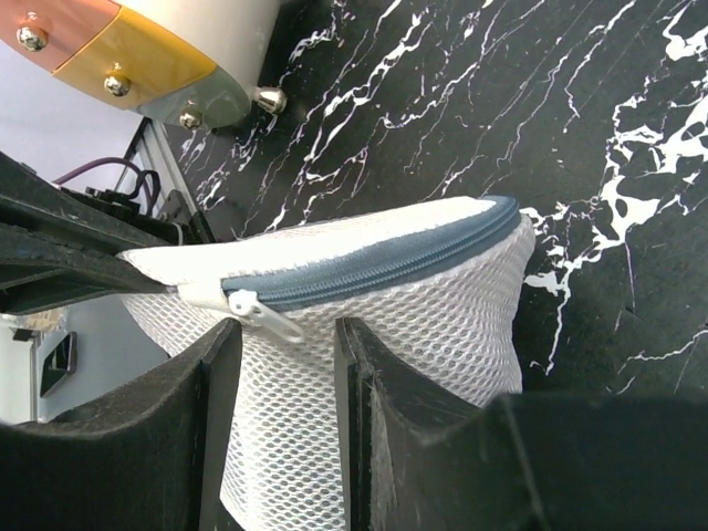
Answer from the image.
Question: Report the point-to-point distance between the surface at (x=123, y=118) and the surface at (x=687, y=55). Tell me briefly.
Answer: About 28.6 inches, straight-line.

Question: Report the point-to-point distance between the surface at (x=148, y=37) and the surface at (x=549, y=280). Tell me briefly.
Answer: About 12.9 inches, straight-line.

Question: Report the point-to-point distance between the surface at (x=243, y=300) and the surface at (x=624, y=354). Tell me briefly.
Answer: About 7.0 inches, straight-line.

